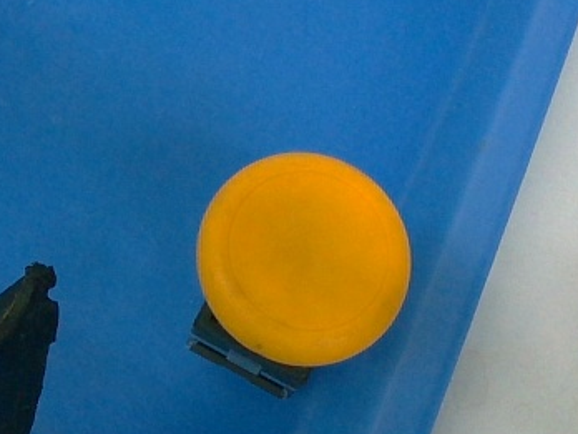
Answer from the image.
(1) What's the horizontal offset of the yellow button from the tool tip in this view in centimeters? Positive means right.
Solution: -0.3
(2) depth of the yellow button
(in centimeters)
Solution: 11.8
